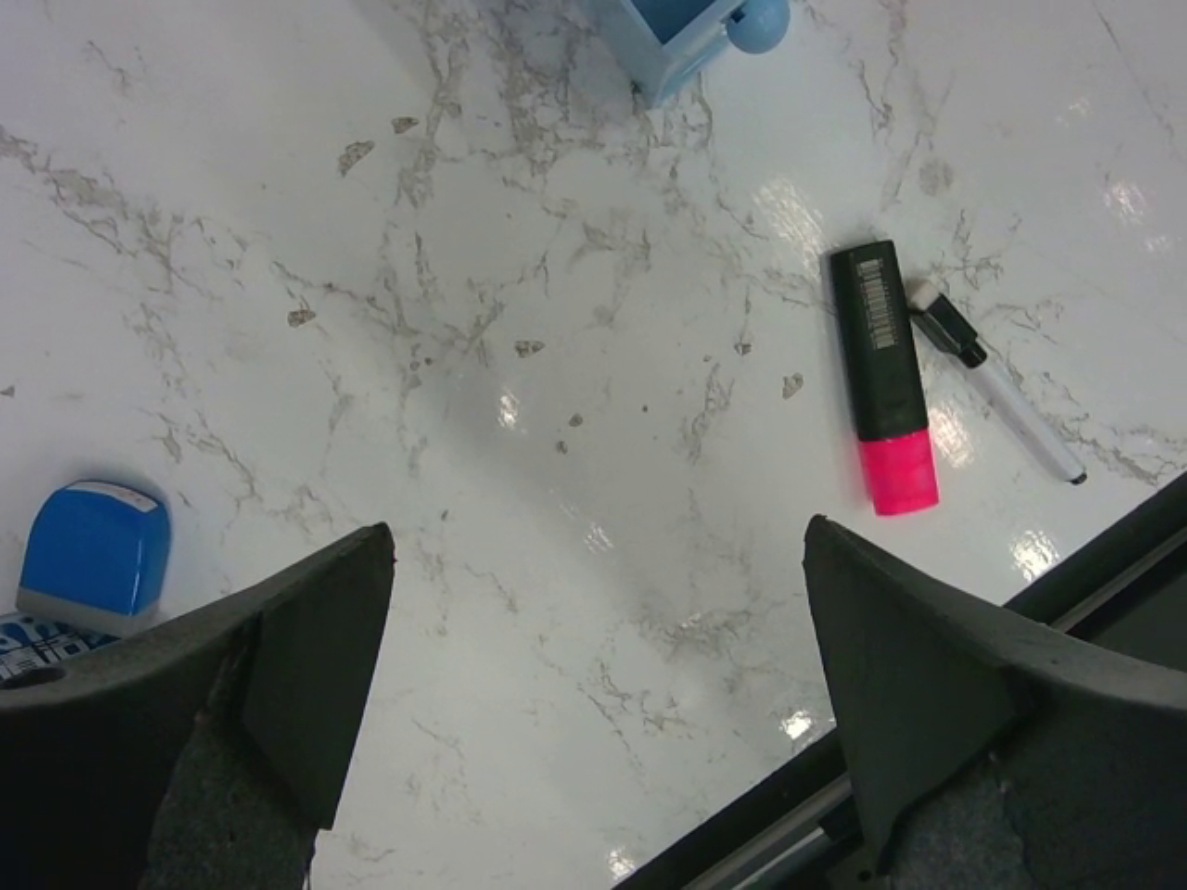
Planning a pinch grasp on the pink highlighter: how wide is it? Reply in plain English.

27 mm wide.

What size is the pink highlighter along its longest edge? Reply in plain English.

About 103 mm.

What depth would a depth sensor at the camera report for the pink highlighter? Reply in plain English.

Looks like 275 mm.

